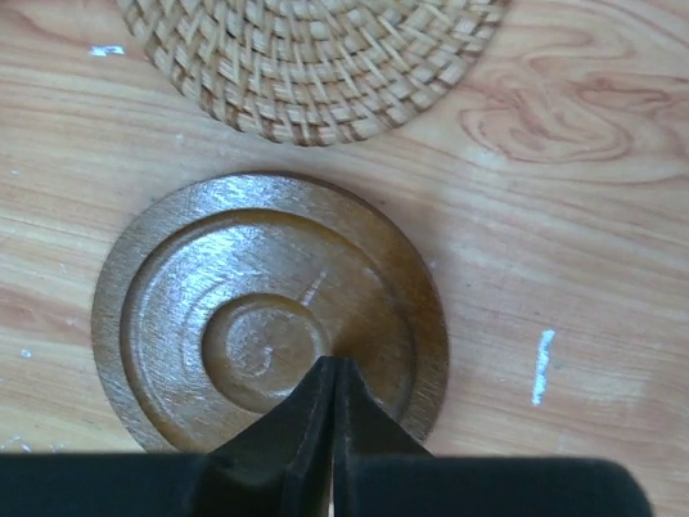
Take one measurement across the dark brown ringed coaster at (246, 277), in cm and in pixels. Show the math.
True span ~ 10.6 cm
Opposite edges: (93, 320), (438, 301)
Apparent span = sqrt((438 - 93)**2 + (320 - 301)**2) = 346 px
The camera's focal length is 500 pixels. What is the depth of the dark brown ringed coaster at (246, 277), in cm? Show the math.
Depth = focal length * true span / apparent span = 500 * 10.6 / 346 = 15.3 cm
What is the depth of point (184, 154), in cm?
14.3
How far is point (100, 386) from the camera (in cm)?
17.2
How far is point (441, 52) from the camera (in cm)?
12.5
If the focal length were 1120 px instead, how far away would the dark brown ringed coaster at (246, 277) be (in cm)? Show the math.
Depth = focal length * true span / apparent span = 1120 * 10.6 / 346 = 34.3 cm
